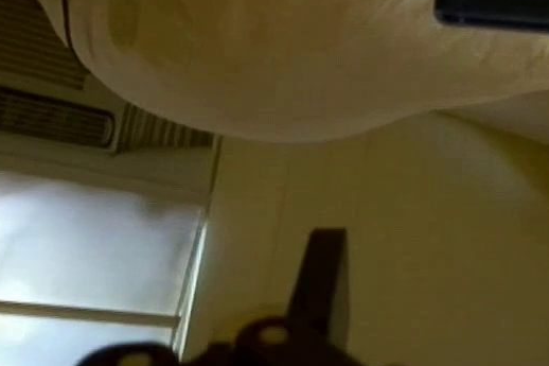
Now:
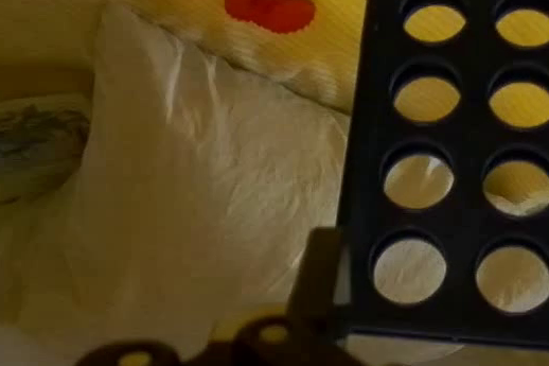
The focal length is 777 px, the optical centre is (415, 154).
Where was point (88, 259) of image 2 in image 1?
out of view
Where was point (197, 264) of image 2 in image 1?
out of view
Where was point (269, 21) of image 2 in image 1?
out of view
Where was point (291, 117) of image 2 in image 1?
out of view
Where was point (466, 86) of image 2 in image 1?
out of view
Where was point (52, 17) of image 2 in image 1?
out of view
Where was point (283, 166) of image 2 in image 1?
out of view
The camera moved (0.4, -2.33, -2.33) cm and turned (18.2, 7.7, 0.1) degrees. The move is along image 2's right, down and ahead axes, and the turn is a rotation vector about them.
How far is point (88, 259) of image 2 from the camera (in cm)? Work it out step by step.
In image 1: out of view, so can't triangulate
Depth by eye ≈ 54.3 cm
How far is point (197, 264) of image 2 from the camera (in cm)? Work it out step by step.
In image 1: out of view, so can't triangulate
Depth by eye ≈ 53.3 cm
